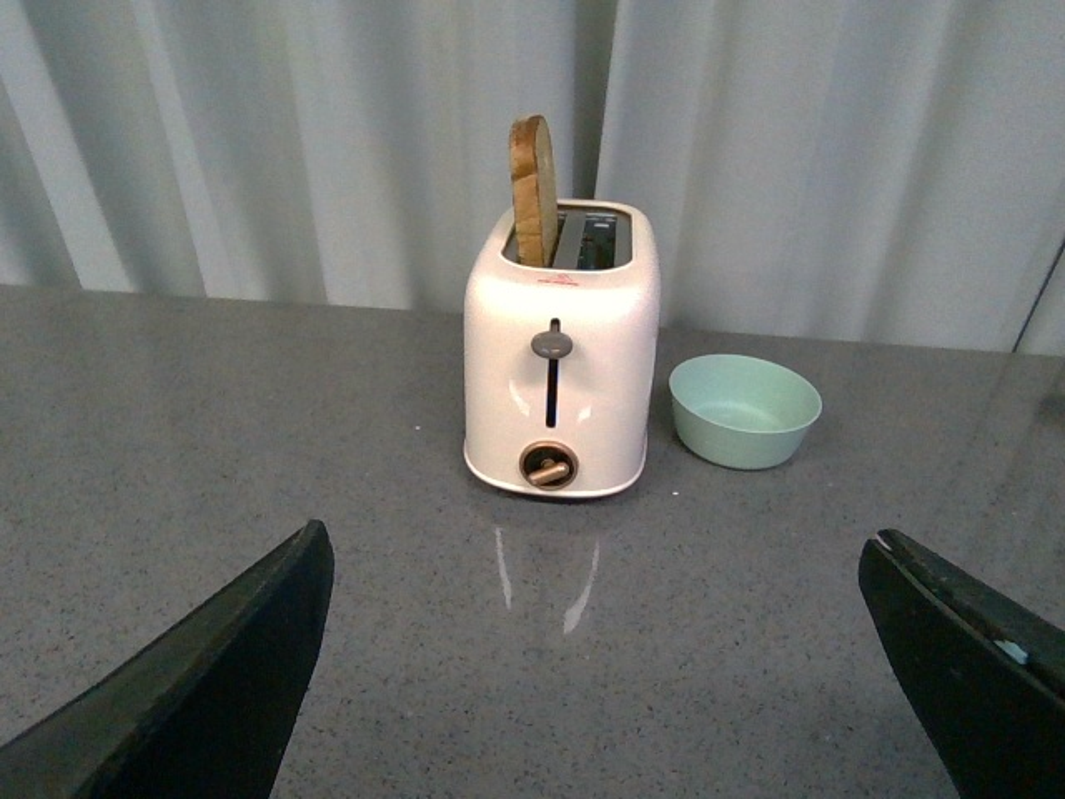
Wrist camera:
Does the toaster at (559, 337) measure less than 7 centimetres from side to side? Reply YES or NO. NO.
